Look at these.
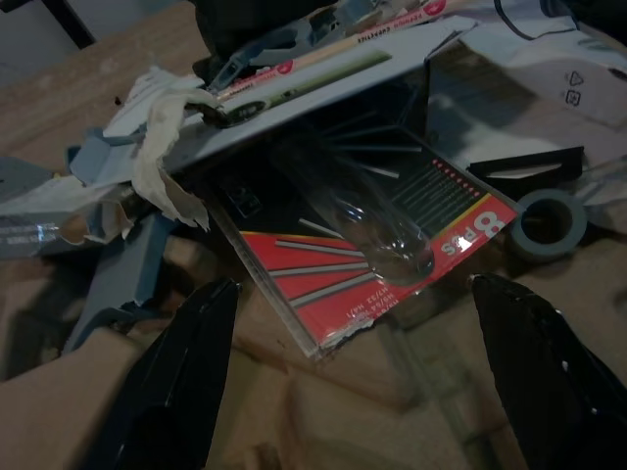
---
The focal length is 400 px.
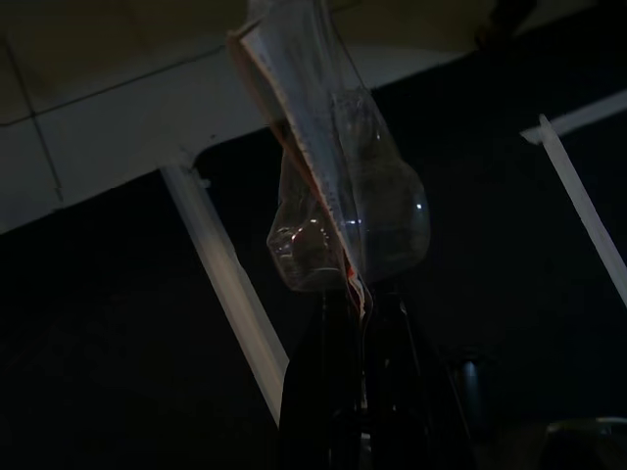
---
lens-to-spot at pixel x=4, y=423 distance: 0.57 meters
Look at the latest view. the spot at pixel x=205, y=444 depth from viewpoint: 0.59 meters
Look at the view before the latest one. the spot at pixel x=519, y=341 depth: 0.08 meters
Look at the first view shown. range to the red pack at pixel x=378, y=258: 0.16 meters
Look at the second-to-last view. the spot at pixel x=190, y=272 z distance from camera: 0.18 meters
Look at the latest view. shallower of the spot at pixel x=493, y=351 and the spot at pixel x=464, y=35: The spot at pixel x=493, y=351
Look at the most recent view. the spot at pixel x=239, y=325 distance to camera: 0.62 meters
